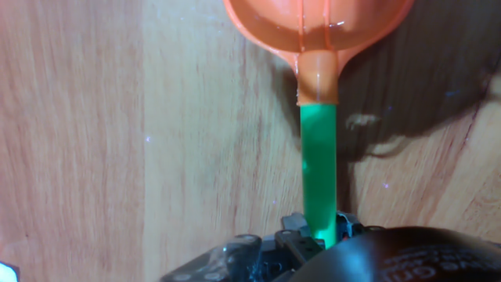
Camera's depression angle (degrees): 56
